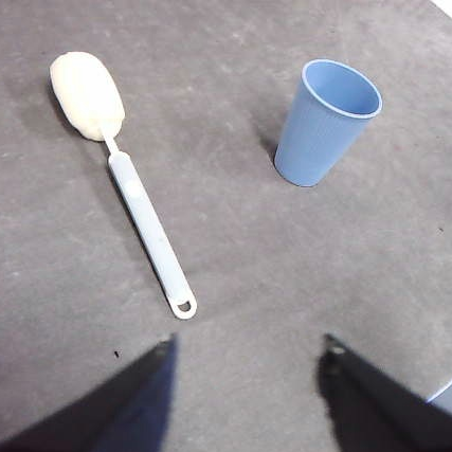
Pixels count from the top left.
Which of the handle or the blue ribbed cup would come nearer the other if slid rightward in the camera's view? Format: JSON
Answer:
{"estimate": "the handle"}
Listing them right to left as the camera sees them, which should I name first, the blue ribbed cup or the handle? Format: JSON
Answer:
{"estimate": "the blue ribbed cup"}
